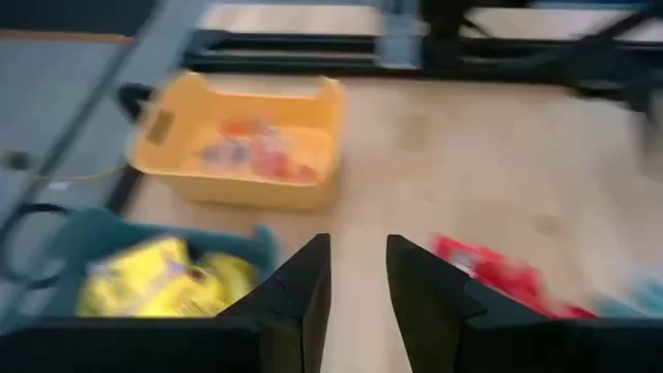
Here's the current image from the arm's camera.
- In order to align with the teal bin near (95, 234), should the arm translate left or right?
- left
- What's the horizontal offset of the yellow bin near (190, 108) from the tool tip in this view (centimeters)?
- left: 18.2 cm
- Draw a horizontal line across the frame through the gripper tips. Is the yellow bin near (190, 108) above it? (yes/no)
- yes
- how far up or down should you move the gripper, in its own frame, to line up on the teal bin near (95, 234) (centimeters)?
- down: 8.6 cm
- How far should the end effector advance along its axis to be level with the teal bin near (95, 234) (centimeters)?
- 17.3 cm
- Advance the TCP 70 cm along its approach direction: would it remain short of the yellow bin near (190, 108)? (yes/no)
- no
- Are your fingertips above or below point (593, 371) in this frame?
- above
